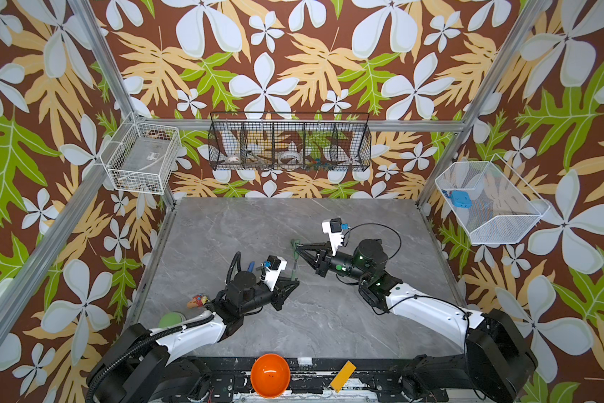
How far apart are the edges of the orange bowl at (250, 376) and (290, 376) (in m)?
0.12
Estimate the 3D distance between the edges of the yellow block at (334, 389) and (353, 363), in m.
0.09
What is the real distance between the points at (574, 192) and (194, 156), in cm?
115.6
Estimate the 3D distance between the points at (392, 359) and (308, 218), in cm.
62.0
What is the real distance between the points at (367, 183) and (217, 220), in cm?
69.4
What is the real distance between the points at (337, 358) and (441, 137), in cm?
89.8
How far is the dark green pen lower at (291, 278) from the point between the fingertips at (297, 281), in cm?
3.2
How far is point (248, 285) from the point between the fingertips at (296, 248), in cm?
17.5
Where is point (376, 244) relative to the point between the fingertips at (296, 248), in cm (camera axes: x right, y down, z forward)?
18.1, -1.8, -11.1
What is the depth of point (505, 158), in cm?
78.8
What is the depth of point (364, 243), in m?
0.62
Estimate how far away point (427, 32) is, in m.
0.74
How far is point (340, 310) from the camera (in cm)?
90.7
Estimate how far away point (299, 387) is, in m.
0.76
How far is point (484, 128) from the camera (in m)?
0.88
